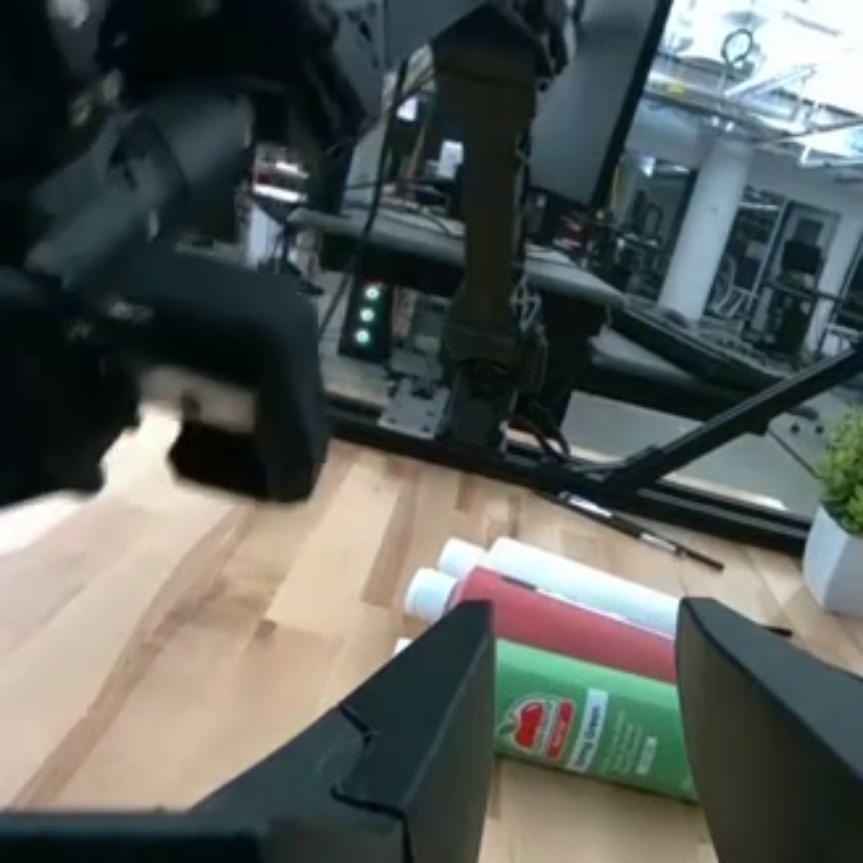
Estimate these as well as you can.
Which side of the fingers is the white cap seen at (430,590) on, and how far over?

5.8 centimeters to the left or so.

Hey, is the green bottle seen at (588,719) within 20 centimeters of your fingertips right now? Return a boolean.

False

